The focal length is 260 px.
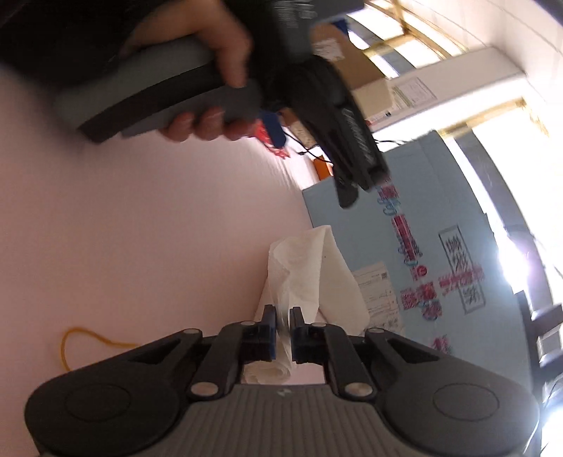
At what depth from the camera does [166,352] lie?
76mm

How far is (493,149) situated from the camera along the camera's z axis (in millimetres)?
2203

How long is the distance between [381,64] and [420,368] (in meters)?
3.541

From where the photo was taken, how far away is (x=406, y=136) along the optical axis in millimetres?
1930

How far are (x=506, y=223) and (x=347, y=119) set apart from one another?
3.270 metres

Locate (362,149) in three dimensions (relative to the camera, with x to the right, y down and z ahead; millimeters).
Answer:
(45, -56, 135)

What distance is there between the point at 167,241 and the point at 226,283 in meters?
0.062

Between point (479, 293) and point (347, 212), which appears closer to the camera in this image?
point (479, 293)

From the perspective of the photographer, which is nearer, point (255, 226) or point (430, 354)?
point (430, 354)

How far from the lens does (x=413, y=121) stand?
1.770 meters

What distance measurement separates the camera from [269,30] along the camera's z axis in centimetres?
9.7

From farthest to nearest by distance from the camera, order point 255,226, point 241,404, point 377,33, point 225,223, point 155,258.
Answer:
point 377,33 > point 255,226 > point 225,223 > point 155,258 > point 241,404

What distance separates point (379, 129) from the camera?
1.779 metres

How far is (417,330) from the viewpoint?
0.347m

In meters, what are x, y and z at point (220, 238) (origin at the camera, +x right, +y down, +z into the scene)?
(-0.055, -0.009, 0.229)

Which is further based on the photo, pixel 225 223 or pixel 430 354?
pixel 225 223

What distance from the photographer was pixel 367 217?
41.7cm

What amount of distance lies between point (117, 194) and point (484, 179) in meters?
3.366

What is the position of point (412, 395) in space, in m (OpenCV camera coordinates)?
(0.032, 0.036, 0.051)

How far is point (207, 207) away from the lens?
23.2 cm

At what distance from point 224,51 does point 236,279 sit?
178 mm

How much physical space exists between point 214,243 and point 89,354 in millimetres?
142

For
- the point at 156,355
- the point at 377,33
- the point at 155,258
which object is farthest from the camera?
the point at 377,33
